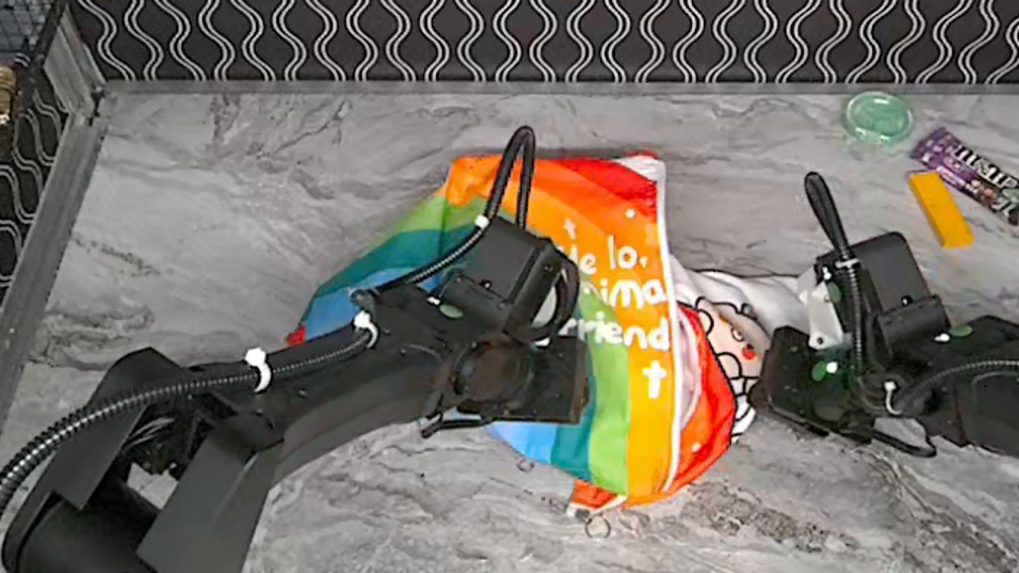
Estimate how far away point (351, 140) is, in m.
1.185
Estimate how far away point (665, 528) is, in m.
0.908
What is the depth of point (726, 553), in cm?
89.3
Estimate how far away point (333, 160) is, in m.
1.171
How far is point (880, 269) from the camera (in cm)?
73.4
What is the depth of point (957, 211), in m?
1.104
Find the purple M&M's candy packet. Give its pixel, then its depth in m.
(967, 167), 1.134 m
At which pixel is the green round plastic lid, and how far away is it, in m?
(875, 114), 1.182 m
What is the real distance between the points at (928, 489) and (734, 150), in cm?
40.4
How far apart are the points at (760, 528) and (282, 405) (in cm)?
51.5
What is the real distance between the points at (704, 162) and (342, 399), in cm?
66.8
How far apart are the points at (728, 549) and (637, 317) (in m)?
0.204
